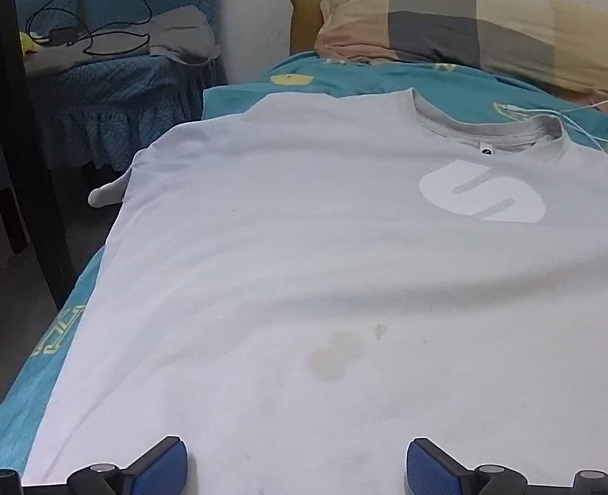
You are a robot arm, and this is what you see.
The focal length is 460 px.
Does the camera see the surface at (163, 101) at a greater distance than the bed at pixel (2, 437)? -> yes
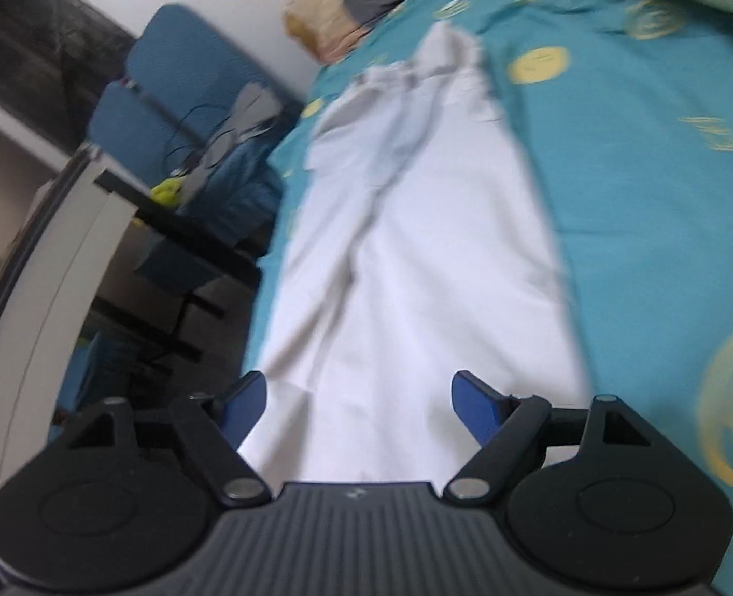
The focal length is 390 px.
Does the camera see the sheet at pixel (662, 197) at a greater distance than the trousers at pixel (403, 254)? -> no
